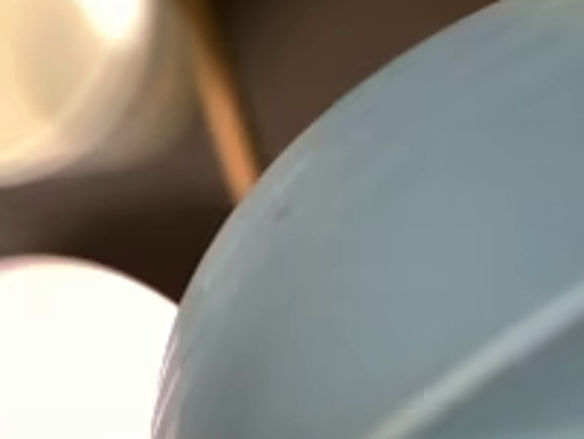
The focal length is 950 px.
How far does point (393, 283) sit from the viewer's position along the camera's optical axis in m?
0.075

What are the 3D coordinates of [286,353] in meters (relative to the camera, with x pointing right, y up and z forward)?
(-0.001, -0.011, 0.078)

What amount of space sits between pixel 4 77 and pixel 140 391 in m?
0.108

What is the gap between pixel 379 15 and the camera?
26.9 cm

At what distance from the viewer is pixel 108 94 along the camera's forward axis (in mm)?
213

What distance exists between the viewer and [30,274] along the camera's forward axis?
0.777ft

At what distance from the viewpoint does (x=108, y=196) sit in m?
0.281

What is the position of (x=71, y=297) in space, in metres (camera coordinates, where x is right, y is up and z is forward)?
(-0.059, -0.021, 0.247)

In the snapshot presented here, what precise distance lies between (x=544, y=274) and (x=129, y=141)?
0.740 feet

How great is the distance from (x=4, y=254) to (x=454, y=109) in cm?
22.3

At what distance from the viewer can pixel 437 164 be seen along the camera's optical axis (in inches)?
3.33

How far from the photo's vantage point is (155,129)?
27.8 cm

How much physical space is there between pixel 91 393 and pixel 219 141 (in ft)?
0.276

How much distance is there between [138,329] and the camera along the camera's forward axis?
24.8cm

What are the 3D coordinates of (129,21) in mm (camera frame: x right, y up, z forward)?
(-36, 43, 203)

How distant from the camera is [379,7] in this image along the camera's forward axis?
0.882 ft
